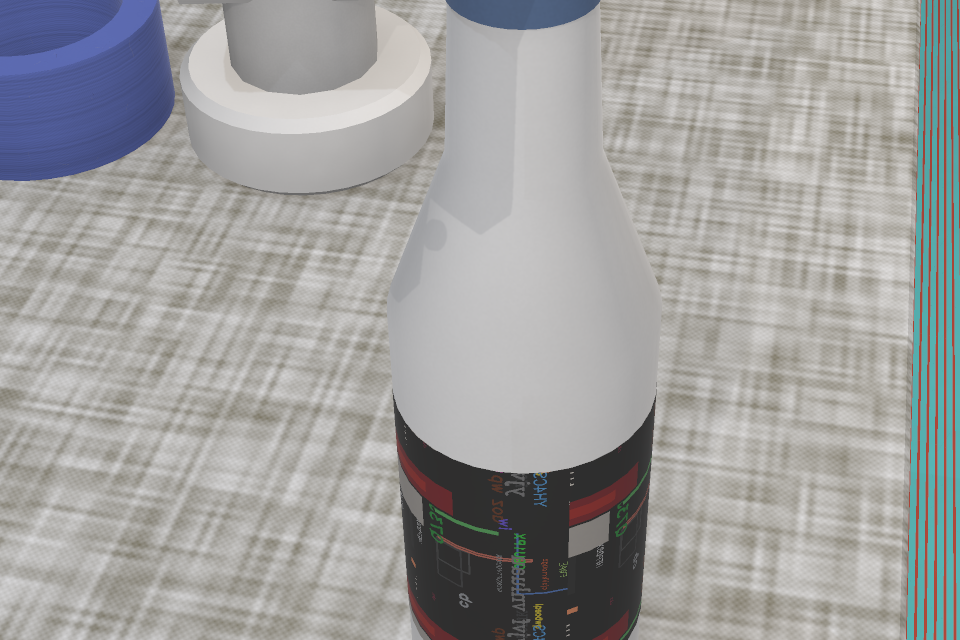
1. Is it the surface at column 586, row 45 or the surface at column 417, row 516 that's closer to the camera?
The surface at column 586, row 45.
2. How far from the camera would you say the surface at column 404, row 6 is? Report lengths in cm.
71.8 centimeters.
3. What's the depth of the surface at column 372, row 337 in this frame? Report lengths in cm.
54.6 centimeters.
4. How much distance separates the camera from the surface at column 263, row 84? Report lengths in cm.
60.0 centimeters.
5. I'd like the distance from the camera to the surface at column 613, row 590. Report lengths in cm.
37.5 centimeters.
